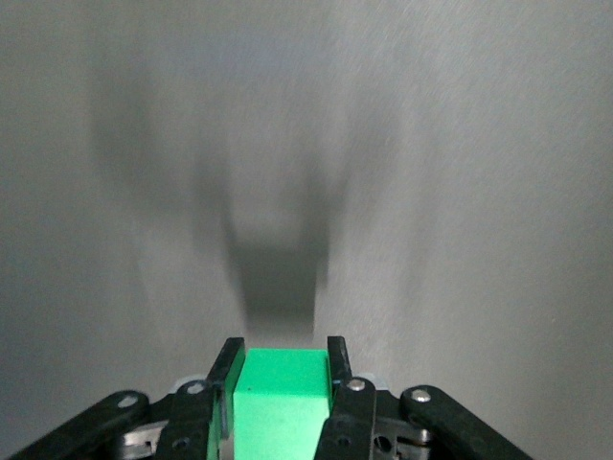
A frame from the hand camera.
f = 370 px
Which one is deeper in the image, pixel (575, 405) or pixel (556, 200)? Pixel (575, 405)
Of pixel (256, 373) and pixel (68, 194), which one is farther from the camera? Pixel (68, 194)
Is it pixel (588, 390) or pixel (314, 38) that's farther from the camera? Pixel (588, 390)
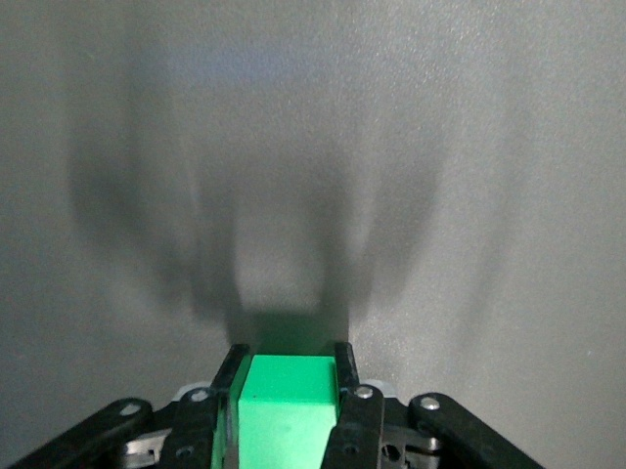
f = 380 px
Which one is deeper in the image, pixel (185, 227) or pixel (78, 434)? Pixel (185, 227)
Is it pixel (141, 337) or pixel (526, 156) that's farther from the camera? Pixel (141, 337)
